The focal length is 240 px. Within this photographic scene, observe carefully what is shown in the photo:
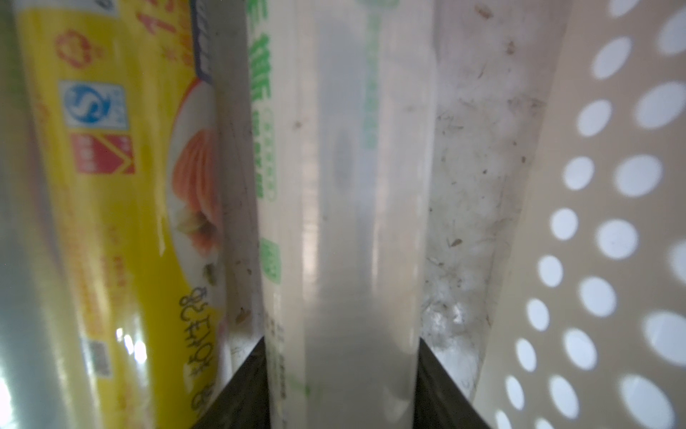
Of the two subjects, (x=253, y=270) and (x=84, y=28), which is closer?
(x=84, y=28)

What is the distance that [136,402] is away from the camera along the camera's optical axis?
68 mm

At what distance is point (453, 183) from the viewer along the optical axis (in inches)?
3.72

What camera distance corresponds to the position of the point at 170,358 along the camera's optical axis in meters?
0.07

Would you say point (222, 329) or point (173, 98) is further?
point (222, 329)

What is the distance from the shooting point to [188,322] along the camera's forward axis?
0.233 ft

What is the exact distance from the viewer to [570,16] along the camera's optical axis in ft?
0.27

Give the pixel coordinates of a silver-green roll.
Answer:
(342, 186)

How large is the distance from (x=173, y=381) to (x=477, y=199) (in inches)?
4.69

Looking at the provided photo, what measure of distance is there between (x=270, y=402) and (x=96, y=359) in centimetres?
4.8

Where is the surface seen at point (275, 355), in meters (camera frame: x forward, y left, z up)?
(0.065, 0.018, -0.036)

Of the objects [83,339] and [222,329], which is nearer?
[83,339]

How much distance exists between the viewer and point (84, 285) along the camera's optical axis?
0.199ft

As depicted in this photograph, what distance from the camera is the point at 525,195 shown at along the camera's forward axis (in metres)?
0.10

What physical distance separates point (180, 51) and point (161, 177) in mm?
30

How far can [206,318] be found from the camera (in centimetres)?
7.6

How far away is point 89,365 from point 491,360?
14.7 centimetres

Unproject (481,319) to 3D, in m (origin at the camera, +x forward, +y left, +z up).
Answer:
(0.106, -0.062, -0.044)
